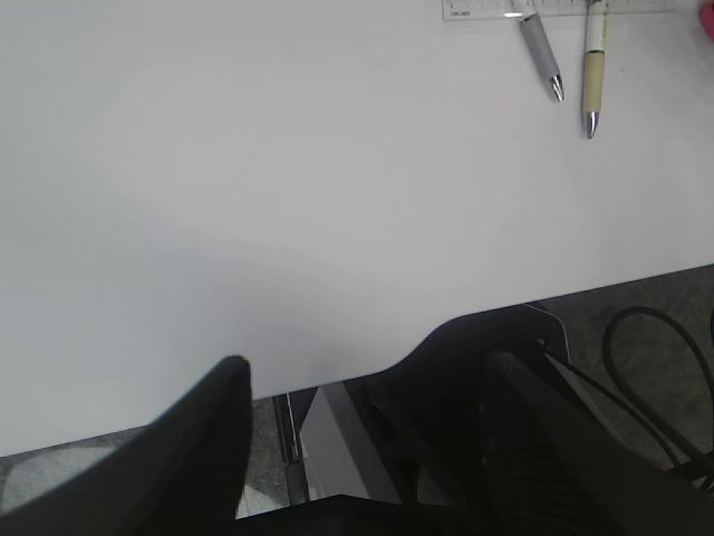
Prompt: the 3d offset from hand to the beige pen at pixel column 594, row 72 in hand frame
Measure in cm.
Response: 14.7 right, 5.2 up, 27.1 forward

